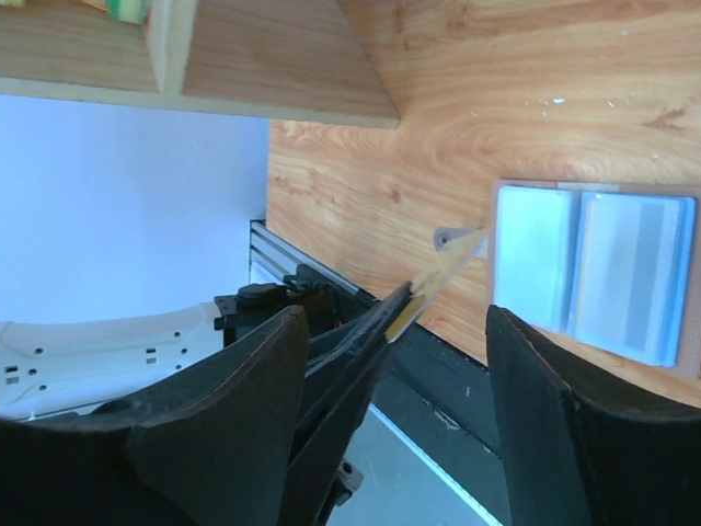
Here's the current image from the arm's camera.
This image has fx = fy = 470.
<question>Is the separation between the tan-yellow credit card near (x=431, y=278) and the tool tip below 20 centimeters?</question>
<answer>yes</answer>
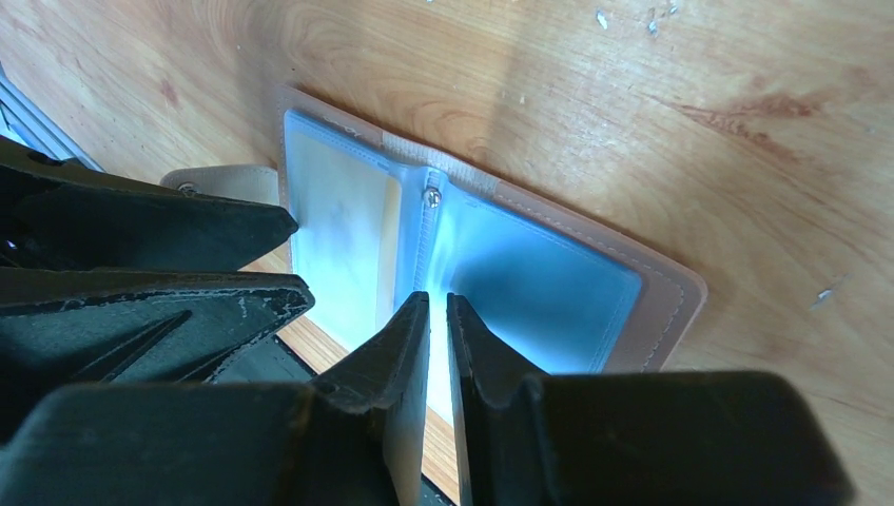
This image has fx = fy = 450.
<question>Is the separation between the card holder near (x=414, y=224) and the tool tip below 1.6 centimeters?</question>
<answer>no</answer>
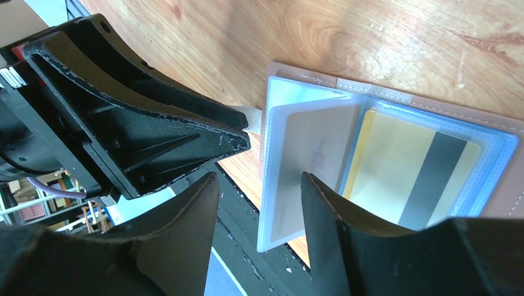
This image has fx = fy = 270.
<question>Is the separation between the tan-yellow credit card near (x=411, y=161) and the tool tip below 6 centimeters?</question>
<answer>no</answer>
